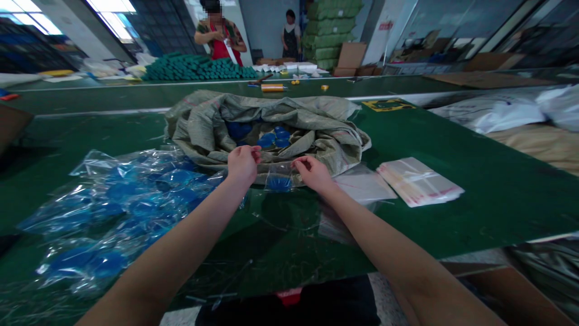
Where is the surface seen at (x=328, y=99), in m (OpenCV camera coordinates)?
(0.180, -0.445, 0.717)

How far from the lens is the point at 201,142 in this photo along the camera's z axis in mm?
438

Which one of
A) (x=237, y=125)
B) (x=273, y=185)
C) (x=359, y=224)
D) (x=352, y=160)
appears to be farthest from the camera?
(x=237, y=125)

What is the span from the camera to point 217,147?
47.3cm

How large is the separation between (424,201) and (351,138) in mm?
280

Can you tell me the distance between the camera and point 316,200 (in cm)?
37.3

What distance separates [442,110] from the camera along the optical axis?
35.64 inches

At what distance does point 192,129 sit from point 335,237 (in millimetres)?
565

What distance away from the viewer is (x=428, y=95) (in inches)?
39.25

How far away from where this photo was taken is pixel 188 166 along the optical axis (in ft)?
1.442

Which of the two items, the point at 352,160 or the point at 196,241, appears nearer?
the point at 196,241

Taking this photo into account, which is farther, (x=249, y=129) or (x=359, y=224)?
(x=249, y=129)

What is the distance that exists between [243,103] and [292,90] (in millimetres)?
715

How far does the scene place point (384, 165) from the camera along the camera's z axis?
16.38 inches

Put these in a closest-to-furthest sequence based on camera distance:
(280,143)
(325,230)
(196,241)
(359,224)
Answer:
(196,241), (359,224), (325,230), (280,143)

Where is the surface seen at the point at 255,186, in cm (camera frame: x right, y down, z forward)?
(-11.2, 8.2, 41.2)

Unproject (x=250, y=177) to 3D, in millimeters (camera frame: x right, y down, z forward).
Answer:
(-92, 34, 299)

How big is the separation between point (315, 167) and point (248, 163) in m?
0.146

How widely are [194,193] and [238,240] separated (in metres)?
0.174

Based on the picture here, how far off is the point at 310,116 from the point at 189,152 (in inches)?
16.92

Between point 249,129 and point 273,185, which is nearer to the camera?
point 273,185

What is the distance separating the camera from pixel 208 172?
0.445 meters

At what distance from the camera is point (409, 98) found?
97.9cm
